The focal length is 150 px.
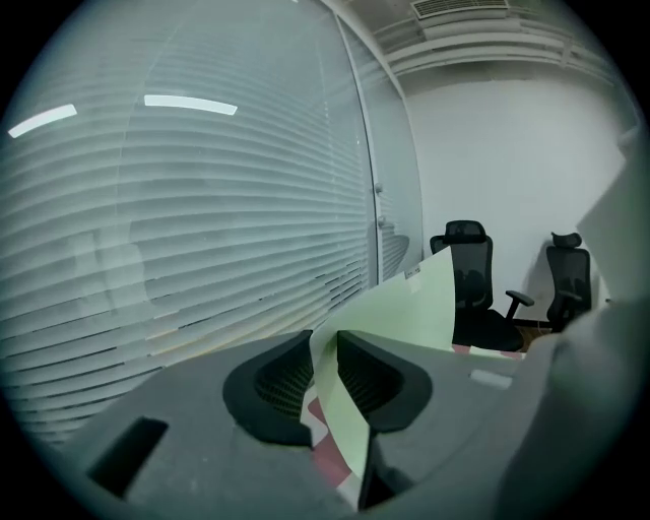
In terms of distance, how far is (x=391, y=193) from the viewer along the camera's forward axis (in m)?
0.59

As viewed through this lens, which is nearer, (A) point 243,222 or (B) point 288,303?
(A) point 243,222

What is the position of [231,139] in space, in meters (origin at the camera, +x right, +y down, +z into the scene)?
(-0.131, -0.165, 0.161)

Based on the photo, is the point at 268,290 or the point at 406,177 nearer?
the point at 268,290

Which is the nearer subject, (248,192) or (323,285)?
(248,192)

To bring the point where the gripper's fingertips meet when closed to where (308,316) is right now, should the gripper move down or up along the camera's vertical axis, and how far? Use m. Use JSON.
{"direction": "down", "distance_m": 0.064}

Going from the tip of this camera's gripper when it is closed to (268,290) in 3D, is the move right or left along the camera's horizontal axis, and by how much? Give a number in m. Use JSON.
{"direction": "left", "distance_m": 0.097}

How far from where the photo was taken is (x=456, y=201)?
1.08m

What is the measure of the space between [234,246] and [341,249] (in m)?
0.24

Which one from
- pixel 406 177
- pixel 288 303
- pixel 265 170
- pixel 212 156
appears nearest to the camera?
pixel 212 156

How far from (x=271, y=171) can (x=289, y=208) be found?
0.07m

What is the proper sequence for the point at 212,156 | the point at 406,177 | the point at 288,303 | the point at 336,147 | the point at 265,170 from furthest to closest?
1. the point at 406,177
2. the point at 336,147
3. the point at 288,303
4. the point at 265,170
5. the point at 212,156

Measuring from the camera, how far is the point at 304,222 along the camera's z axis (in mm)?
274

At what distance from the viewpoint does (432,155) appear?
3.585 feet

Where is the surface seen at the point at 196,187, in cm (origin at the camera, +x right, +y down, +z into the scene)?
(-15.5, -8.5, 14.3)

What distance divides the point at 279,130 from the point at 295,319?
1.120 feet

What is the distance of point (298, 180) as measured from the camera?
25.6 centimetres

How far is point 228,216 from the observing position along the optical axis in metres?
0.18

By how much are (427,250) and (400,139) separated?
0.98 meters

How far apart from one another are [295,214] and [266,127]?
0.518 feet

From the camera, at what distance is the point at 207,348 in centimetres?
15.8

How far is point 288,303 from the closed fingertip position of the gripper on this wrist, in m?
0.17

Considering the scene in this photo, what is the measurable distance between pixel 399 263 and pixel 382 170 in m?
0.44

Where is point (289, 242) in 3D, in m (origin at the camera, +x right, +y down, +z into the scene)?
(-0.060, -0.027, 0.254)

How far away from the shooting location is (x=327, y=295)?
0.34 m

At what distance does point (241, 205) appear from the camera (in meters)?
0.19

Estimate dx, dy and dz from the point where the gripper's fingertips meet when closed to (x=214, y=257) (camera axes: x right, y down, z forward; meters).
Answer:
(-0.147, -0.054, 0.058)
